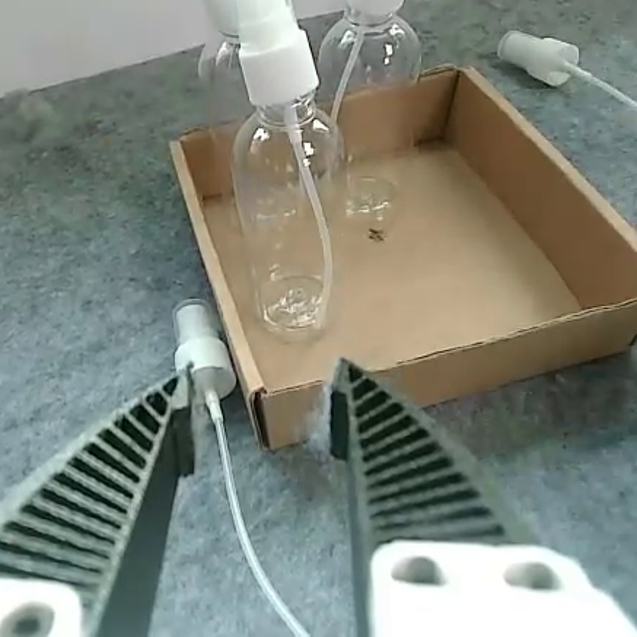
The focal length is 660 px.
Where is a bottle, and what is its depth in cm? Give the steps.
Pixel: (289, 145)
Edge pixels: (233, 145), (341, 145)
Span in the image = 341 - 233 = 108 px
Real span ≈ 3.7 cm
Depth = focal length × real span / span in the image = 660 × 3.7 / 108 = 22.6 cm
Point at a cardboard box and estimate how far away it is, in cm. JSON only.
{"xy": [509, 276], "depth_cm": 28.1}
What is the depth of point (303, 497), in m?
0.231
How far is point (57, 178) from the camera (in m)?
0.368
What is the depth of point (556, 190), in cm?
26.9
